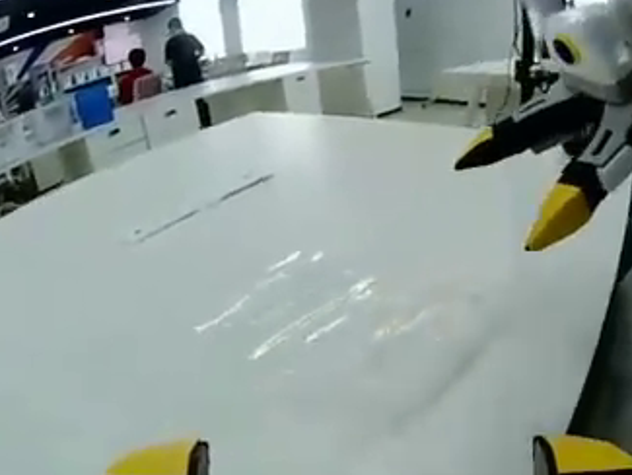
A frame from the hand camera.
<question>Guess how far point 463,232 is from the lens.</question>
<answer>47.2 cm.</answer>
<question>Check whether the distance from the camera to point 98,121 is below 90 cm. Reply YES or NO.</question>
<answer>NO.</answer>
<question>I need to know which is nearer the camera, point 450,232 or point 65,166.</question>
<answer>Point 450,232.</answer>
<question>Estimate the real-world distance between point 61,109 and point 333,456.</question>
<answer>260.3 cm.</answer>
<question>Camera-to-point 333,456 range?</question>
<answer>24.0 cm.</answer>
